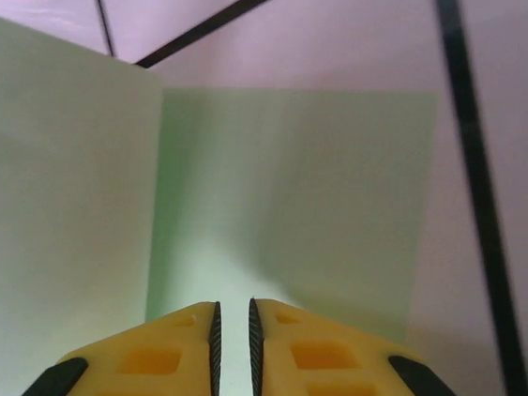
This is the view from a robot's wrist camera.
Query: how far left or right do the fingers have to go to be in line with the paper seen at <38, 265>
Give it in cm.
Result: left by 4.8
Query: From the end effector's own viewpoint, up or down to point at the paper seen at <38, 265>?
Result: up
